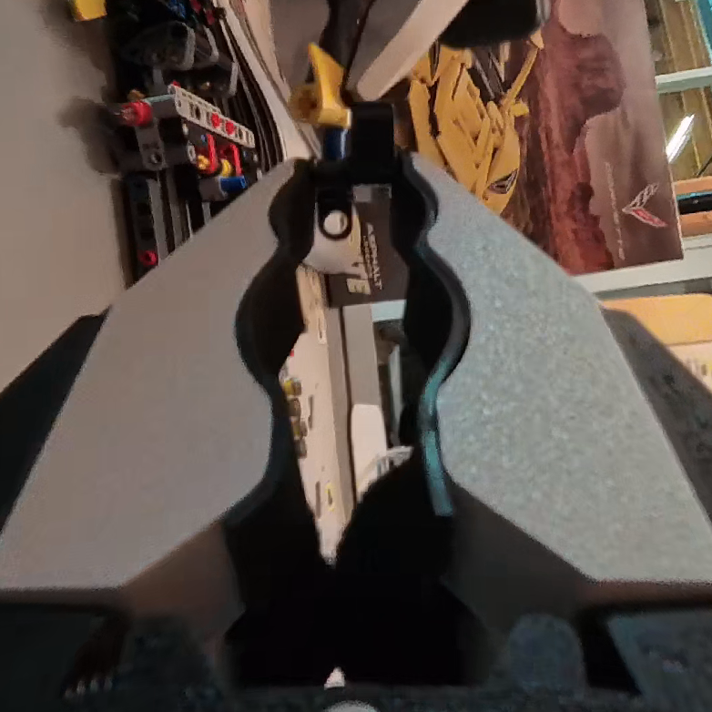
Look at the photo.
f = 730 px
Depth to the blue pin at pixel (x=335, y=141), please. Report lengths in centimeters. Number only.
13.6
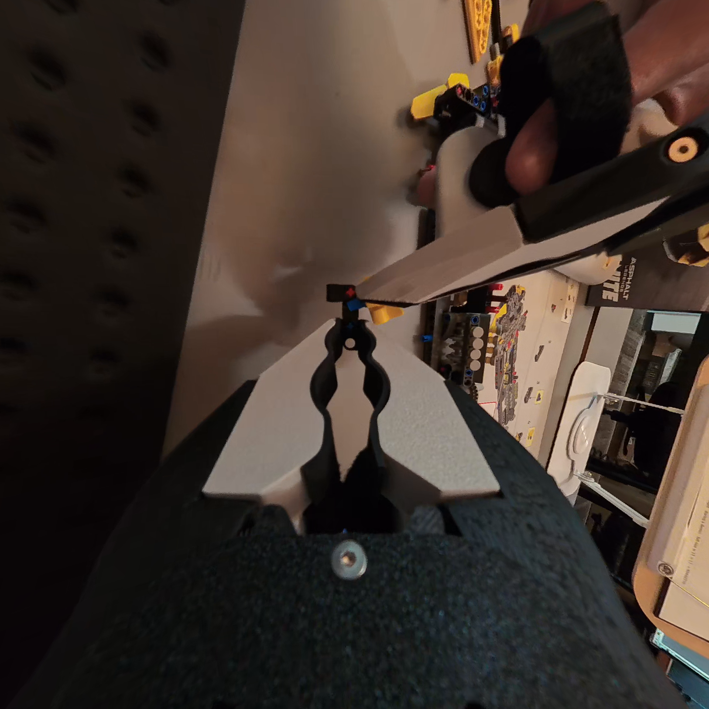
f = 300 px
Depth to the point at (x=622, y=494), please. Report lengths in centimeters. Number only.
183.0
